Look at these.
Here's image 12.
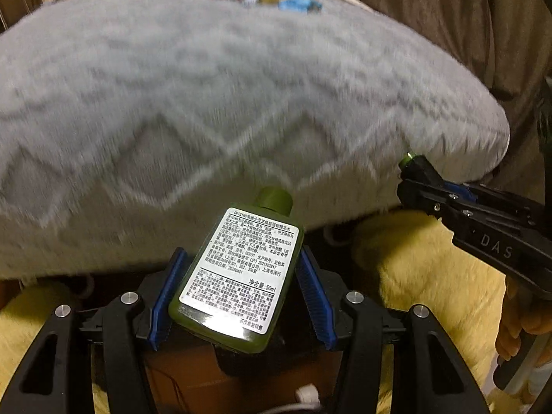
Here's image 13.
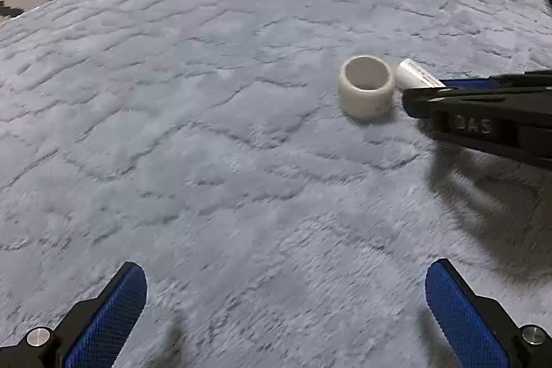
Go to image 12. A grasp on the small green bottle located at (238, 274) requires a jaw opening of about 4 centimetres.
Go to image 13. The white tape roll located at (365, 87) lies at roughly 20 centimetres from the camera.
